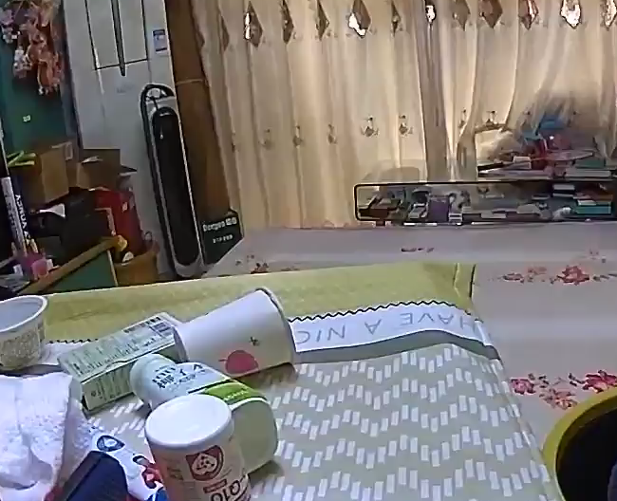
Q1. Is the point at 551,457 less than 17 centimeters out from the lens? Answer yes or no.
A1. No

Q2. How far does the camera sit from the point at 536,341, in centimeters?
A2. Roughly 148.2 centimeters

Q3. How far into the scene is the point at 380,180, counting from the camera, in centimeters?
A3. Roughly 304.9 centimeters

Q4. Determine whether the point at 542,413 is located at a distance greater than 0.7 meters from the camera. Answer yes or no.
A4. Yes

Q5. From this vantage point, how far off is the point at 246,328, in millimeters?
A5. Roughly 457 millimeters

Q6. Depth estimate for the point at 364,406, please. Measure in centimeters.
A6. Roughly 41.7 centimeters

